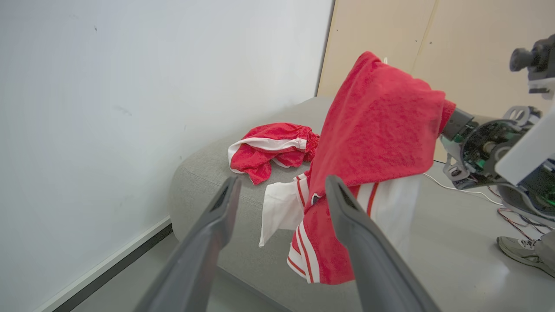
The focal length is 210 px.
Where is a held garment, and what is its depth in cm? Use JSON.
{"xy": [381, 125], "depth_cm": 17.2}
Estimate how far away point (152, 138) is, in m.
0.560
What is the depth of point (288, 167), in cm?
49.1
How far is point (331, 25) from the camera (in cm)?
139.1
